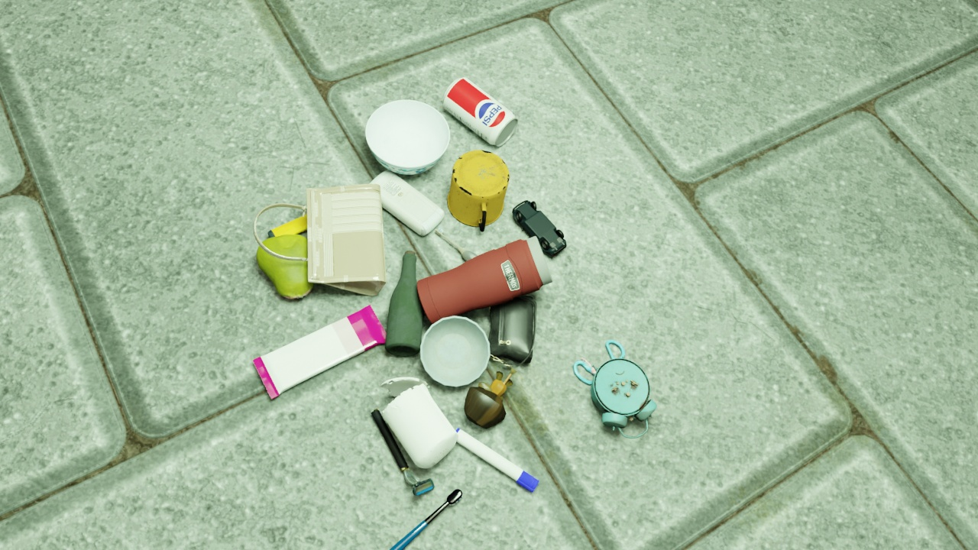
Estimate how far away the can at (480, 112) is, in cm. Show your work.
Edge pixels: (448, 88), (511, 136)
Physical size ≈ 14.6 cm
Size in pixels = √((511 − 448)² + (136 − 88)²) = 79 px
Focal length ≈ 700 px
Distance from the camera = focal length × physical size ÷ size in pixels = 700 × 14.6 ÷ 79 = 129.4 cm
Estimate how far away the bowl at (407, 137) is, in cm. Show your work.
Edge pixels: (365, 137), (450, 137)
Physical size ≈ 15.0 cm
Size in pixels = 450 − 365 = 85 px
Distance from the camera = focal length × physical size ÷ size in pixels = 700 × 15.0 ÷ 85 = 123.5 cm
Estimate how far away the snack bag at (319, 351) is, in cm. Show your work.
Edge pixels: (261, 380), (379, 321)
Physical size ≈ 20.3 cm
Size in pixels = √((379 − 261)² + (380 − 321)²) = 132 px
Distance from the camera = focal length × physical size ÷ size in pixels = 700 × 20.3 ÷ 132 = 107.7 cm
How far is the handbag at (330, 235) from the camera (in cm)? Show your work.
Edge pixels: (253, 235), (383, 235)
Physical size ≈ 20.4 cm
Size in pixels = 383 − 253 = 130 px
Distance from the camera = focal length × physical size ÷ size in pixels = 700 × 20.4 ÷ 130 = 109.8 cm
